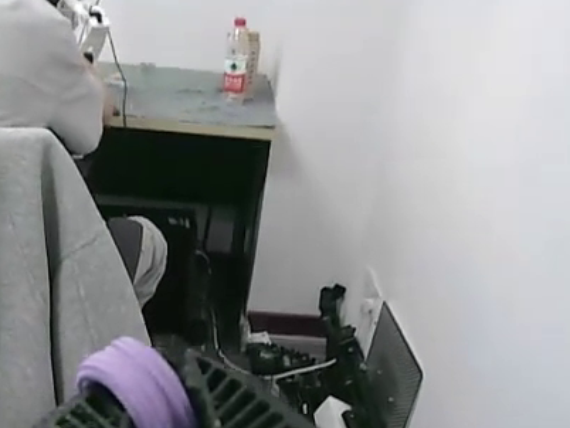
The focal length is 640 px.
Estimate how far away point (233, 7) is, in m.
1.816
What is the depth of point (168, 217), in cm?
182.5
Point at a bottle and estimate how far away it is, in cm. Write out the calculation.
Pixel: (238, 41)
Opposite edges: (234, 99), (242, 19)
Size in the image = sqrt((242 - 234)**2 + (99 - 19)**2) = 80 px
Real size ~ 21.0 cm
Distance = focal length * real size / size in the image = 640 * 21.0 / 80 = 168.0 cm
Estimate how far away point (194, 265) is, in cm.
191.2
